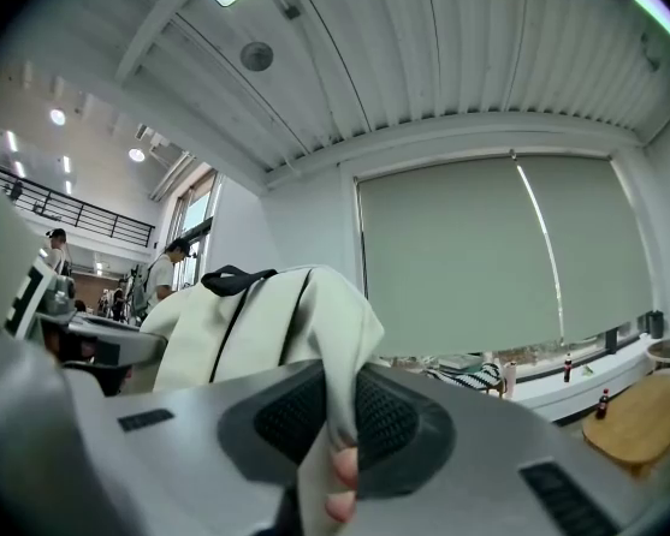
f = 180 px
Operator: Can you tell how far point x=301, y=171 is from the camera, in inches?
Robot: 75.6 in
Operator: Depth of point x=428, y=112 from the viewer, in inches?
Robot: 53.4 in
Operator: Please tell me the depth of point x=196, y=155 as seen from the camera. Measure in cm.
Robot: 139.9 cm
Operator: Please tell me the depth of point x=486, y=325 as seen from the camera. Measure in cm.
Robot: 118.9 cm
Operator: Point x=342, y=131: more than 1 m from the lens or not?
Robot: yes
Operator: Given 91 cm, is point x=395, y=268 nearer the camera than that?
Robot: no
